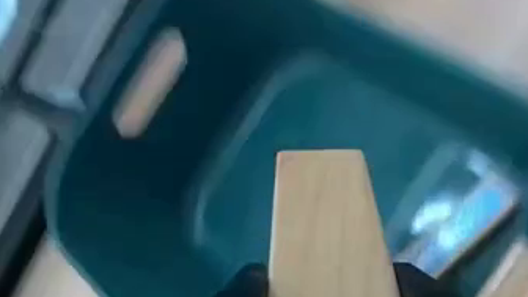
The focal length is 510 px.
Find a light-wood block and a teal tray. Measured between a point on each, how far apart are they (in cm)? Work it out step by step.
Light-wood block: at (330, 253), depth ≈ 10.1 cm
Teal tray: at (241, 183), depth ≈ 26.1 cm
Difference in the image plane ≈ 3.5 cm
Depth difference = 26.1 − 10.1 = 16.0 cm
Total distance = √(difference in the image plane² + depth difference²) = √(3.5² + 16.0²) = 16.4 cm
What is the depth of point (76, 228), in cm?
21.3
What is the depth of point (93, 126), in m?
0.218
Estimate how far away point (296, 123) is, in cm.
25.4
